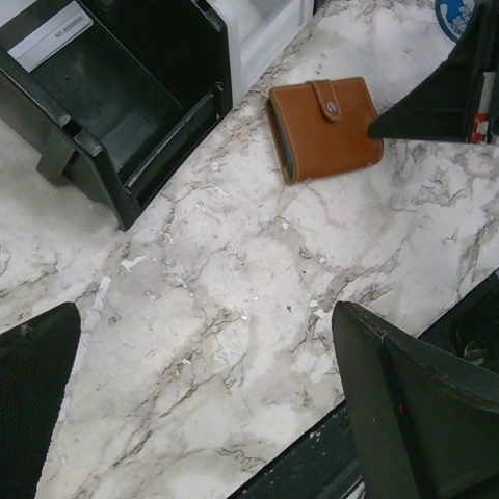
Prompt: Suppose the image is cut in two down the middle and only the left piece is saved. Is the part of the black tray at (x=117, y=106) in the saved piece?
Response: yes

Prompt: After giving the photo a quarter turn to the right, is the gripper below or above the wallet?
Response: above

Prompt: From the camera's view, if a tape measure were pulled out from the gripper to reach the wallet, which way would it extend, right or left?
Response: right

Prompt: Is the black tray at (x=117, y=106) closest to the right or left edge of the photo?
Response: left

